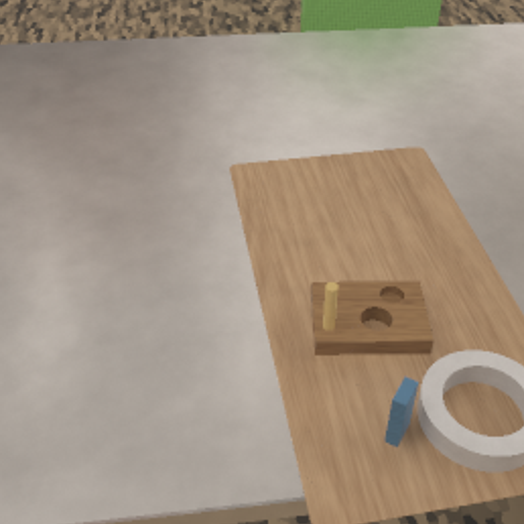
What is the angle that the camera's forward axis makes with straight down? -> about 48°
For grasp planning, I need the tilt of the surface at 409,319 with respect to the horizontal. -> about 0°
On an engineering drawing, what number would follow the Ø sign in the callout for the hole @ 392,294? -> about 2.5 cm
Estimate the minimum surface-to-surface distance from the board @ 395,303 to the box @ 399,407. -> about 7.4 cm
